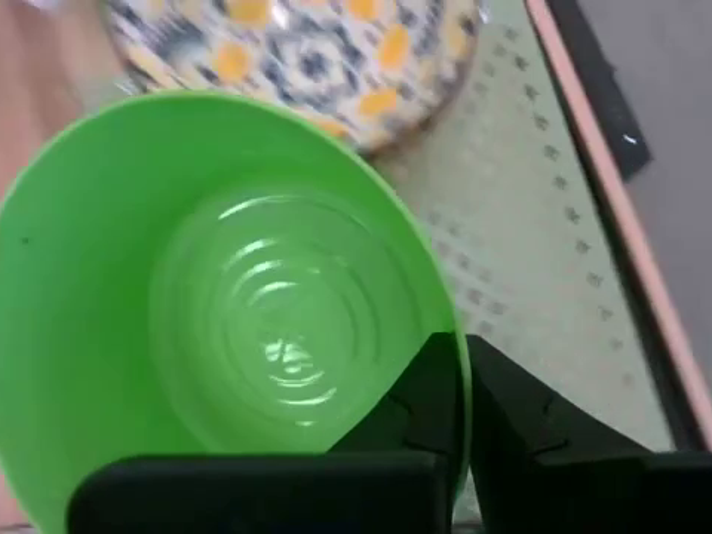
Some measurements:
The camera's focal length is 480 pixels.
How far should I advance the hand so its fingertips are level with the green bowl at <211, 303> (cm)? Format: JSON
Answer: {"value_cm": 3.3}
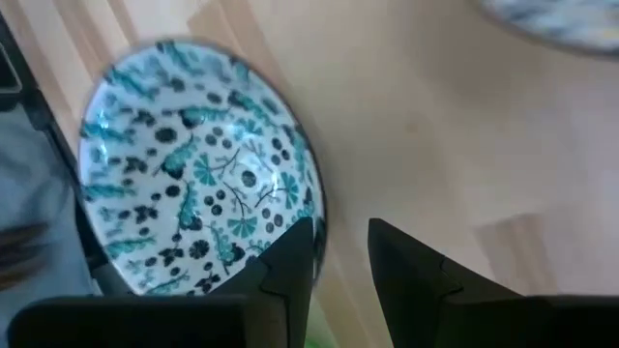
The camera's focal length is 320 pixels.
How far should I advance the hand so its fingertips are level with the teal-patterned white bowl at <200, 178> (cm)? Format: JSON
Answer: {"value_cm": 6.5}
